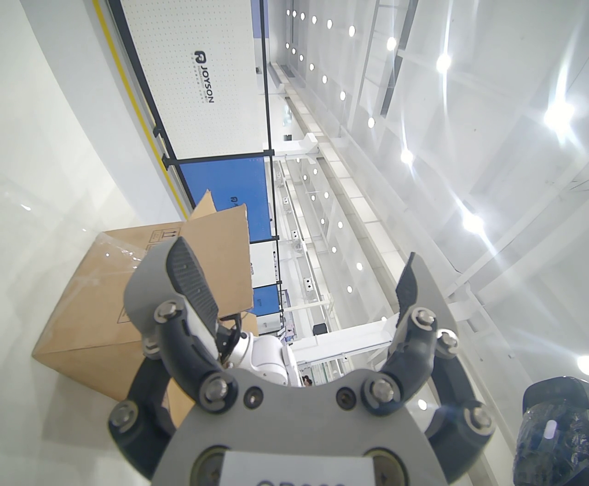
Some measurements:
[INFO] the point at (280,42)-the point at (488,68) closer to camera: the point at (488,68)
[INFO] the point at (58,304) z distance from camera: 0.29 m
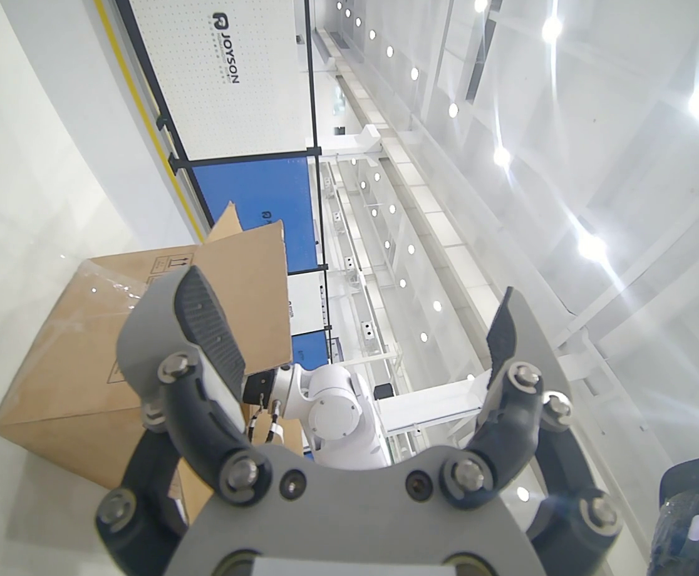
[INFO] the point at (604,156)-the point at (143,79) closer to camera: the point at (143,79)
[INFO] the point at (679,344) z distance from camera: 2.75 m
